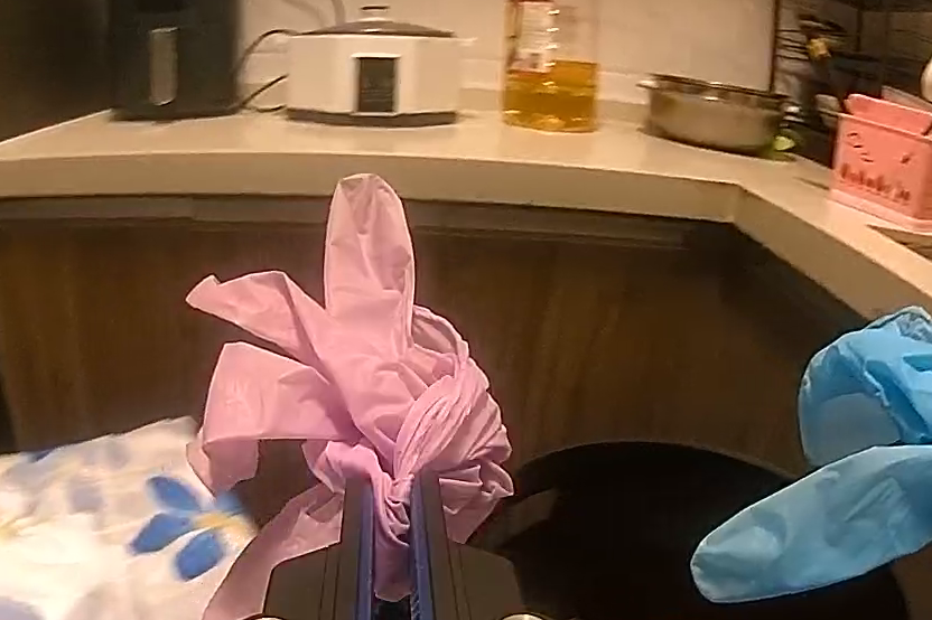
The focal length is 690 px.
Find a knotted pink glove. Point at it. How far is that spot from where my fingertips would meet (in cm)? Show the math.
Where the fingertips would meet: at (391, 512), depth: about 13.1 cm
Knotted pink glove: at (374, 381), depth: about 13.4 cm
Ahead = object depth - fingertip depth = 13.4 - 13.1 = 0.3 cm
Right of the fingertips: about -0.3 cm
Down from the fingertips: about -2.5 cm
Straight-line distance = sqrt(ahead^2 + right^2 + down^2) = sqrt(0.3^2 + (-0.3)^2 + (-2.5)^2) = 2.5 cm
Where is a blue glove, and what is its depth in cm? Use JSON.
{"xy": [910, 447], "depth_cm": 12.8}
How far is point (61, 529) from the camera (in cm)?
39.2
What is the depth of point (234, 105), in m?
1.092
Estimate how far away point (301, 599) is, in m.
0.088
